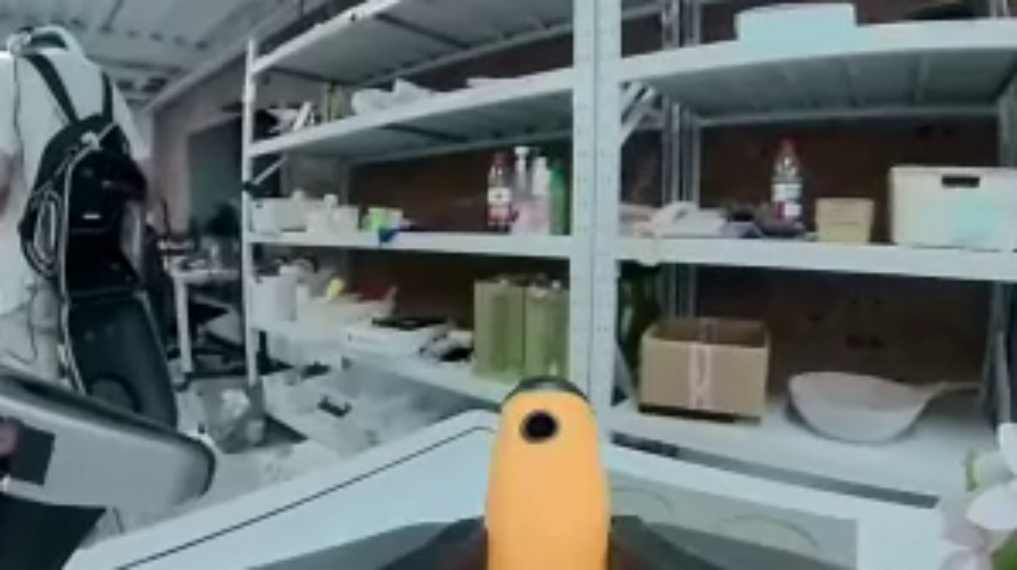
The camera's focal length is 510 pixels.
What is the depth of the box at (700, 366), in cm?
112.4
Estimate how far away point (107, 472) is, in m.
0.145
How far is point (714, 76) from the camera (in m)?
1.112
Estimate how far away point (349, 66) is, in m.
2.368
